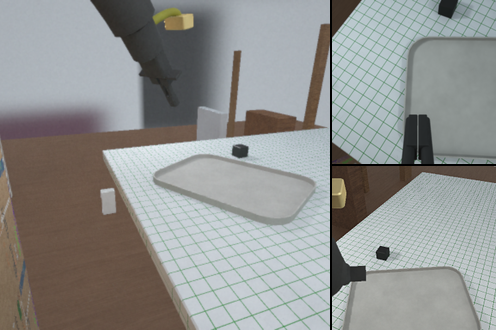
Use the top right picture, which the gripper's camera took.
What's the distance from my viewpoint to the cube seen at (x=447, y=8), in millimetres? 324
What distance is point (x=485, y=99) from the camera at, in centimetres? 30.1
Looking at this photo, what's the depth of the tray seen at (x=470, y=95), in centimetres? 30.5
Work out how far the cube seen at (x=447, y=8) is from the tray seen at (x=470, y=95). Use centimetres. 18.6
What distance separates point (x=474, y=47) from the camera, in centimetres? 32.8
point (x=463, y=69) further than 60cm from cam No.
